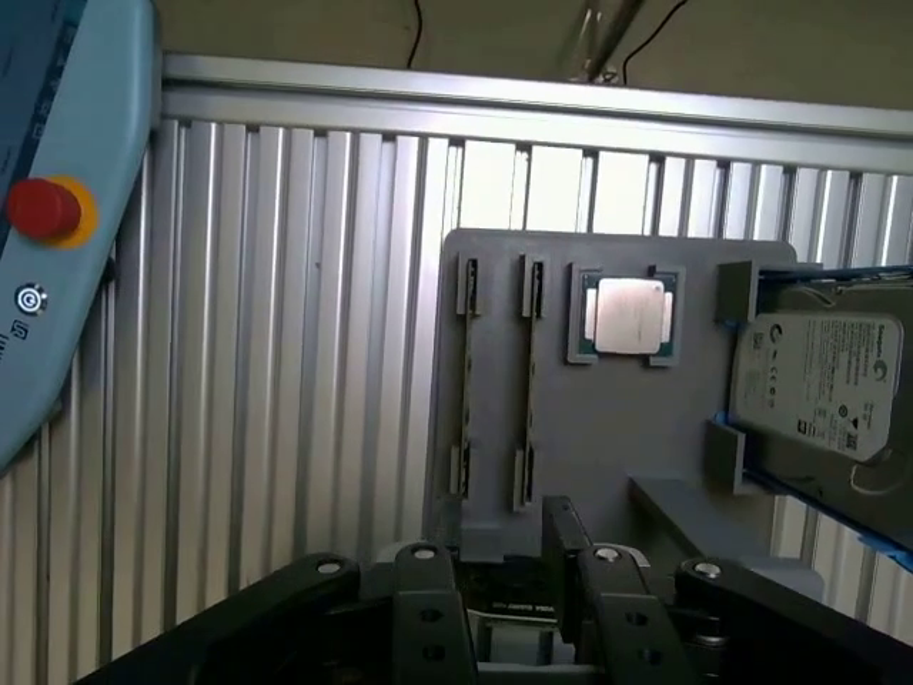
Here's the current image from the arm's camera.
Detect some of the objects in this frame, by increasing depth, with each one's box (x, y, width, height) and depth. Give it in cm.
- black plastic part: [392, 544, 86, 140]; 7.7 cm
- black plastic part: [578, 547, 121, 138]; 7.7 cm
- black plastic part: [676, 558, 237, 127]; 8.6 cm
- silver CPU processor: [583, 277, 90, 78]; 31.6 cm
- gray plastic tray: [427, 230, 368, 334]; 33.4 cm

